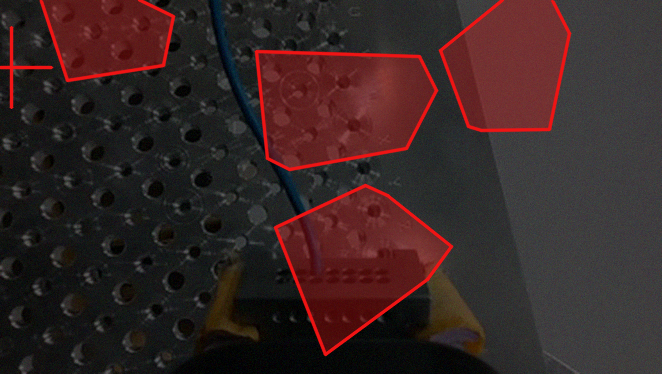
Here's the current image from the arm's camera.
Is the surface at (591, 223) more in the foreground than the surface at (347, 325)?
no
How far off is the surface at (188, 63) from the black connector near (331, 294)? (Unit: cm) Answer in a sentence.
The vector from the black connector near (331, 294) to the surface at (188, 63) has a length of 16.0 centimetres.
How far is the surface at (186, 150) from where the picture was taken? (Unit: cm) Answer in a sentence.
From the viewpoint of this photo, the surface at (186, 150) is 22.9 centimetres away.
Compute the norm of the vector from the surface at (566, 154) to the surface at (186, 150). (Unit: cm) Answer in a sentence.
From the surface at (566, 154) to the surface at (186, 150) it is 18.0 centimetres.
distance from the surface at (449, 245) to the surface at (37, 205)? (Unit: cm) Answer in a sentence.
The 3D distance between the surface at (449, 245) and the surface at (37, 205) comes to 17.6 centimetres.
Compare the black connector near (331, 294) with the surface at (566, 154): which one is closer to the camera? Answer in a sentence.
Out of the black connector near (331, 294) and the surface at (566, 154), closest to the camera is the black connector near (331, 294).
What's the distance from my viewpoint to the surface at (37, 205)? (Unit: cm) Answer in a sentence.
Judging by eye, the surface at (37, 205) is 21.7 centimetres from the camera.
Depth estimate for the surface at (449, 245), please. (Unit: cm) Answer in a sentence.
The distance from the camera to the surface at (449, 245) is 24.3 centimetres.
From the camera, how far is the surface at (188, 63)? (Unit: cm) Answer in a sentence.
Judging by eye, the surface at (188, 63) is 23.4 centimetres from the camera.
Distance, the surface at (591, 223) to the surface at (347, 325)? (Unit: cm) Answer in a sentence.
The 3D distance between the surface at (591, 223) and the surface at (347, 325) comes to 20.1 centimetres.
